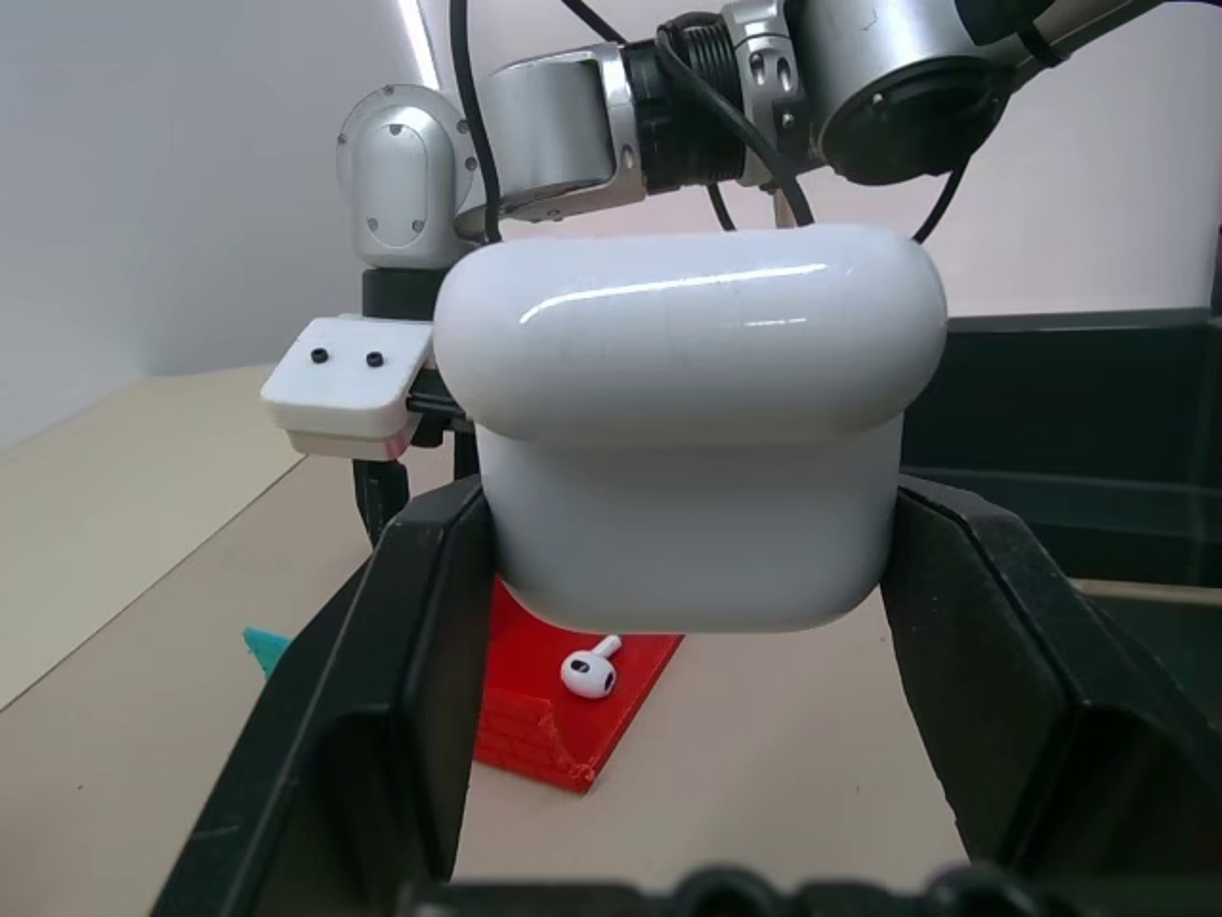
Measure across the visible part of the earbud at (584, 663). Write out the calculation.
Real size ≈ 1.6 cm
Edge pixels: (566, 661), (613, 668)
Size in pixels = sqrt((613 - 566)^2 + (668 - 661)^2) = 48 px
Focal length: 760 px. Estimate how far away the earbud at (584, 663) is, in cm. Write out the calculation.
Distance from the camera = focal length * real size / size in pixels = 760 * 1.6 / 48 = 25.3 cm
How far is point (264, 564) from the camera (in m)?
0.388
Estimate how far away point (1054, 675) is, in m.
0.060
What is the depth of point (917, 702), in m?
0.084
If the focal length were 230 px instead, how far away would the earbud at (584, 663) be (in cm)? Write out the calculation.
Distance from the camera = focal length * real size / size in pixels = 230 * 1.6 / 48 = 7.7 cm
